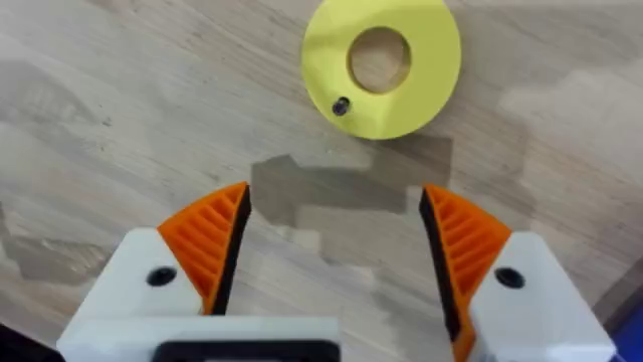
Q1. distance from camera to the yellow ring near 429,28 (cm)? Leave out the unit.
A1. 20.0

